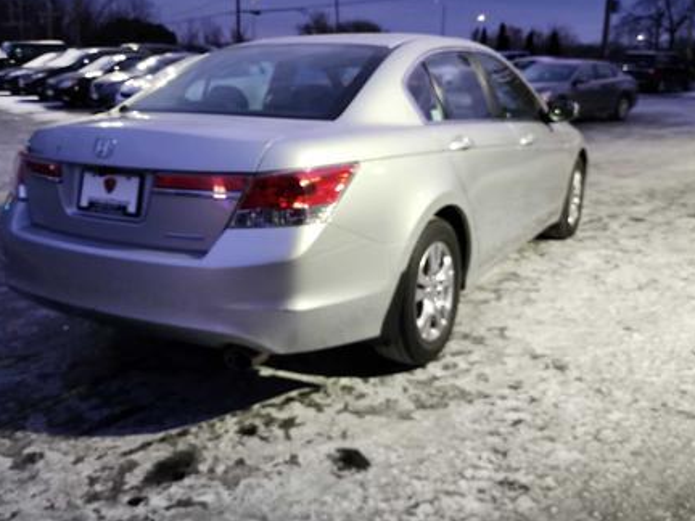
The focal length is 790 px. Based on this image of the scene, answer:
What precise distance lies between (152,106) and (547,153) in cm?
278

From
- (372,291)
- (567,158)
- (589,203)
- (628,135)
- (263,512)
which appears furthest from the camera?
(628,135)

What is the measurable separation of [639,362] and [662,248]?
263cm

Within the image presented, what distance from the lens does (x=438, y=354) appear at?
12.8 ft

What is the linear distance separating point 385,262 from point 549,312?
175 cm

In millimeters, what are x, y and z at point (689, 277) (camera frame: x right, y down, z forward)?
(2331, 111, 5470)

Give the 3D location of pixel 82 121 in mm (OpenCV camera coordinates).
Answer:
(-1178, -619, 3458)

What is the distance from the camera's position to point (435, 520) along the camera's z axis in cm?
264

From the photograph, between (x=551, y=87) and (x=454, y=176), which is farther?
(x=551, y=87)

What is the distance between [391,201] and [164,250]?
97 cm

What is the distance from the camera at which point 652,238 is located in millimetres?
6629

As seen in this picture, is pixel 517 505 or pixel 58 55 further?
pixel 58 55

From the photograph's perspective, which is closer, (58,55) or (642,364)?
(642,364)

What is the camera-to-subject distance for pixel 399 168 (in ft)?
11.2

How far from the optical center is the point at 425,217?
3.56 meters

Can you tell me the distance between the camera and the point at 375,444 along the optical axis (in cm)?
312

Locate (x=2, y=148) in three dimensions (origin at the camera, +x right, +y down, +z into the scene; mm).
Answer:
(-5360, -1736, 12055)

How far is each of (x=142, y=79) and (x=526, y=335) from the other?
581 inches

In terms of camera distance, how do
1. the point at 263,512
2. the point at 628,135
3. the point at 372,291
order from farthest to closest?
1. the point at 628,135
2. the point at 372,291
3. the point at 263,512

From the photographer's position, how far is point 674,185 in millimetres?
9399

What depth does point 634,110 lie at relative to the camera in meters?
22.9

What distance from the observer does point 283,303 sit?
2946 mm

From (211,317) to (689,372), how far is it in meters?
2.34
